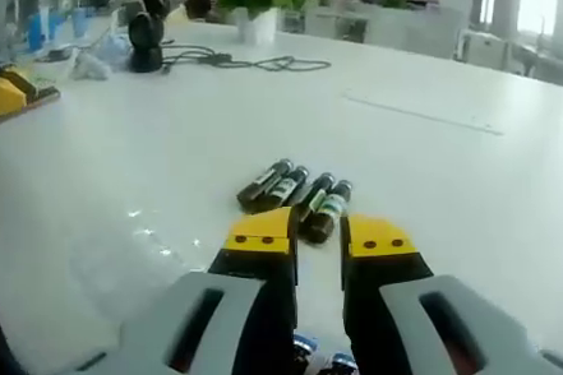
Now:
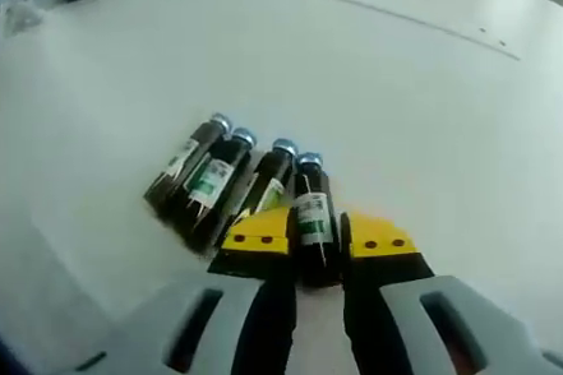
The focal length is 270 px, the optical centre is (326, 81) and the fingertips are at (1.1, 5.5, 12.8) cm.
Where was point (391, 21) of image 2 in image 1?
[402, 116]
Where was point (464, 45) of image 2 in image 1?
[468, 134]
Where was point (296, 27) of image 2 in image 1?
[331, 119]
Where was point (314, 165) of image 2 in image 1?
[341, 186]
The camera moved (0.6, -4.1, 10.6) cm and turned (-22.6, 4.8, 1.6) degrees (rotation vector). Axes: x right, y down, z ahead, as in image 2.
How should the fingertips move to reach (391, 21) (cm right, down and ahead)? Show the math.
Match in image 1: (402, 116)
Lens distortion: too large to triangulate
Estimated depth ≈ 31.5 cm
Right of the camera ≈ 7.9 cm
Down from the camera ≈ -7.4 cm
From the fingertips = (right, down, depth) - fingertips = (7.9, -7.4, 31.5) - (1.1, 5.5, 12.8) = (6.8, -12.9, 18.7) cm
Between the fingers? no
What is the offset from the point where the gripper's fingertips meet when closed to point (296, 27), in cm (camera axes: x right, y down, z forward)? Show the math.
Match in image 1: (331, 119)
Lens distortion: too large to triangulate
Estimated depth ≈ 28.1 cm
Right of the camera ≈ -3.1 cm
Down from the camera ≈ -5.8 cm
From the fingertips = (right, down, depth) - fingertips = (-3.1, -5.8, 28.1) - (1.1, 5.5, 12.8) = (-4.2, -11.3, 15.3) cm
Between the fingers? no
